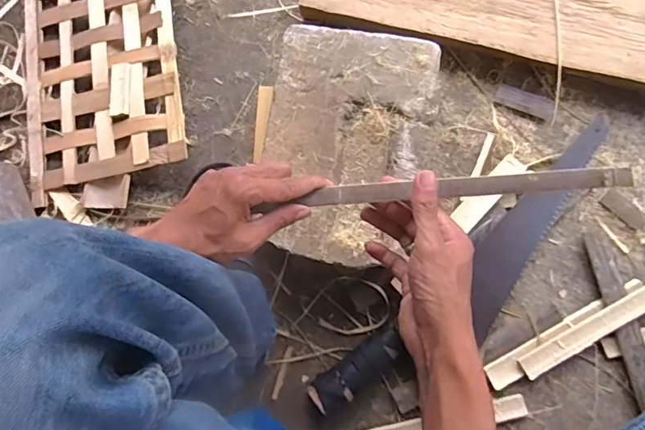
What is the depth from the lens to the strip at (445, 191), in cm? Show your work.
Edges: (258, 205), (631, 177)
Physical span across the view ≈ 33.0 cm
Span in pixels = √((631 - 258)² + (205 - 177)²) = 374 px
Focal length ≈ 480 px
Distance from the camera = focal length × physical span / span in pixels = 480 × 33.0 / 374 = 42.4 cm
